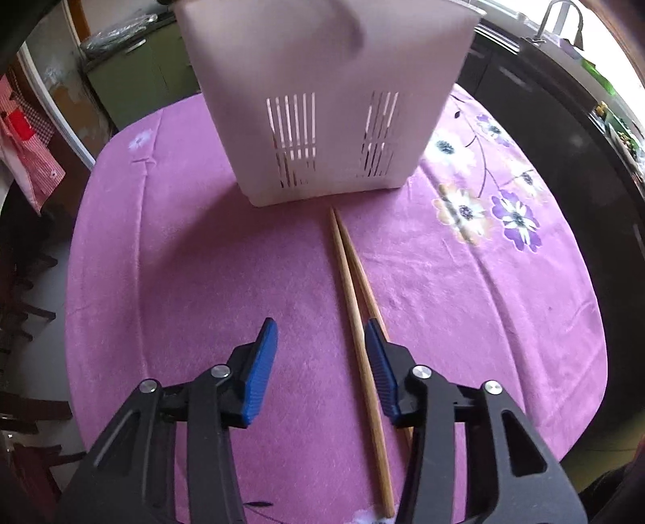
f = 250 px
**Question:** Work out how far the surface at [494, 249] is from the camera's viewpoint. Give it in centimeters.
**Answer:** 17.6 centimetres.

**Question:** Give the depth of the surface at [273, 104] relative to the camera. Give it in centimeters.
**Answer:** 10.1 centimetres.

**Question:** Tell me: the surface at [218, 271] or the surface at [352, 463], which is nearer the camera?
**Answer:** The surface at [352, 463].

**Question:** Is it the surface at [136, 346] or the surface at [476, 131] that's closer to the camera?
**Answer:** The surface at [136, 346].

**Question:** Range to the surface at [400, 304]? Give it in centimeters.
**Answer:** 16.0 centimetres.

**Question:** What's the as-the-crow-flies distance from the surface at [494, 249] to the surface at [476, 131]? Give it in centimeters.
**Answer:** 17.8 centimetres.

